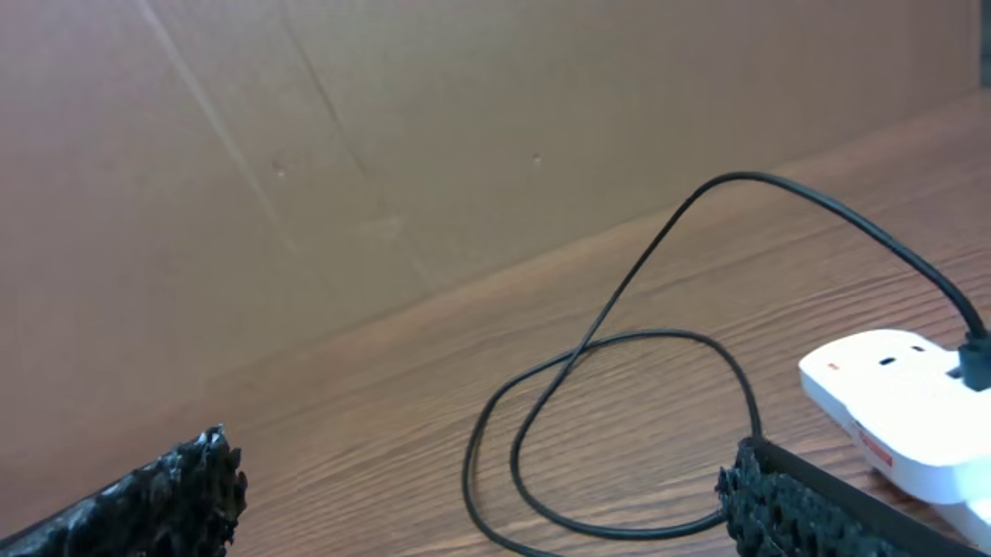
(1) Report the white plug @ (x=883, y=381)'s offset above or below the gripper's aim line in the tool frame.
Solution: down by 8.6 centimetres
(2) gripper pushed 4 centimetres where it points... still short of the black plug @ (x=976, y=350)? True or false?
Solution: true
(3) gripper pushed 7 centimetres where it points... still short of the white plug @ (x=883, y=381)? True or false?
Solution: true
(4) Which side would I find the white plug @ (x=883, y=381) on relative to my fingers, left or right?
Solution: right
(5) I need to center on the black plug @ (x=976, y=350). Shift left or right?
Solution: right
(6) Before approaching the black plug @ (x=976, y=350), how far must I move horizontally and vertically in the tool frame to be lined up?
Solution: right by 19.0 centimetres, then down by 3.7 centimetres
